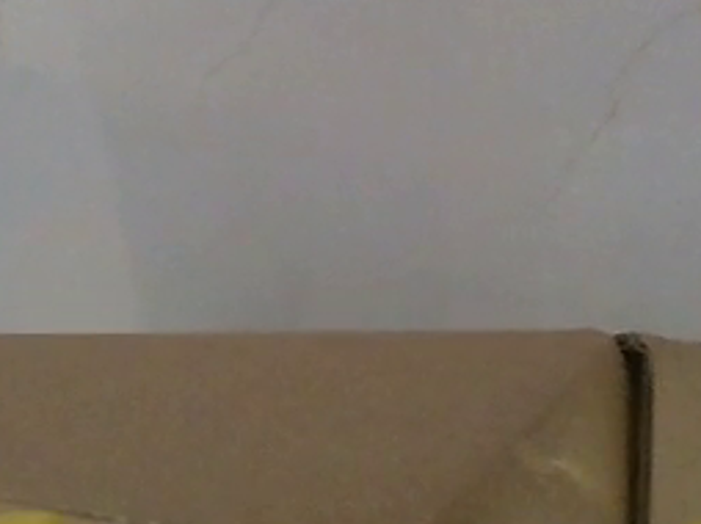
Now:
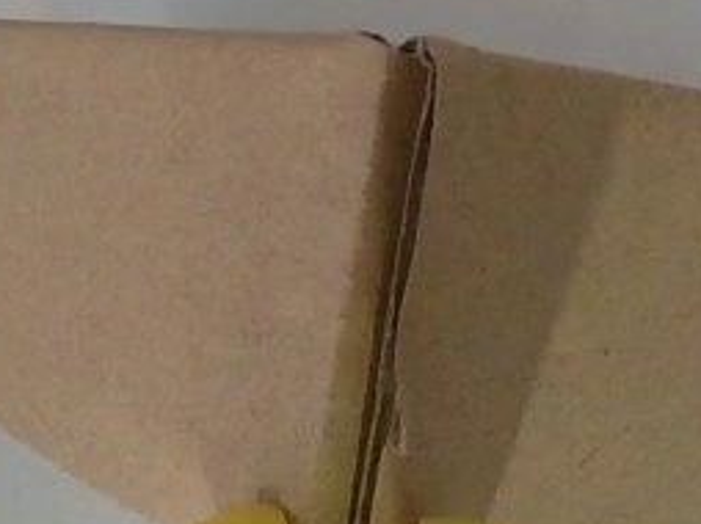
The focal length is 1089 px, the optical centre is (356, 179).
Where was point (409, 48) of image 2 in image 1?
moved
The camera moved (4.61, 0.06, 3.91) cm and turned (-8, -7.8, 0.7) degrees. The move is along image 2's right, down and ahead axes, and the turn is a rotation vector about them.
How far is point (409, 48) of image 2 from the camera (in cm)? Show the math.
Same point in image 1: it moved, so can't triangulate
Depth by eye ~ 9.0 cm
